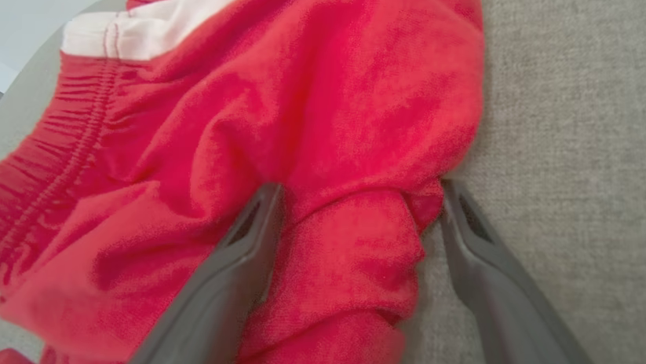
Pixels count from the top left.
deeper object, pixel (209,277) vs pixel (212,42) - pixel (212,42)
camera-to-pixel (279,101) distance - 4.1 in
pixel (99,297) z-depth - 4.1 in
direct distance pixel (432,17)–pixel (99,297) - 4.4 in
pixel (254,142) minus pixel (554,231) depth - 1.0 in
